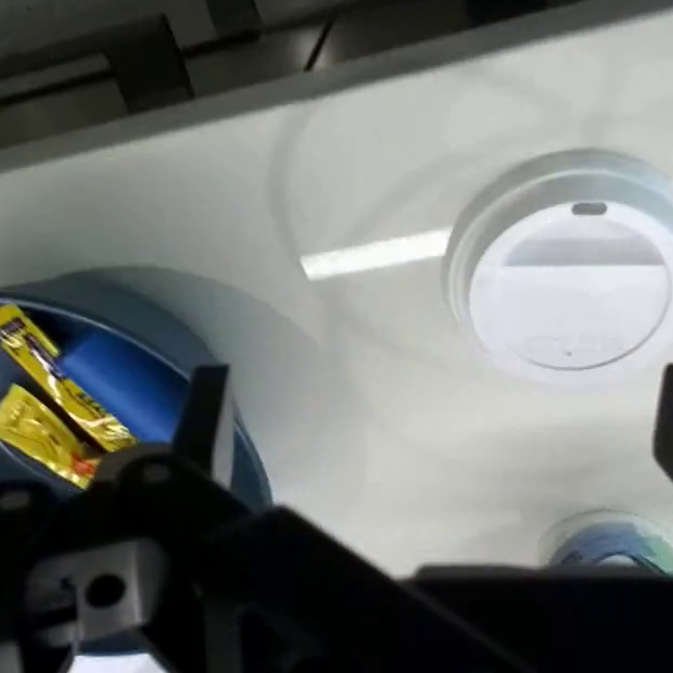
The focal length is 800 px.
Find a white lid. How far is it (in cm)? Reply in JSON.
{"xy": [576, 245], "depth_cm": 28.1}
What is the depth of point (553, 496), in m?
0.346
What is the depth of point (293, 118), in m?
0.283
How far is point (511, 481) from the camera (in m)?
0.345
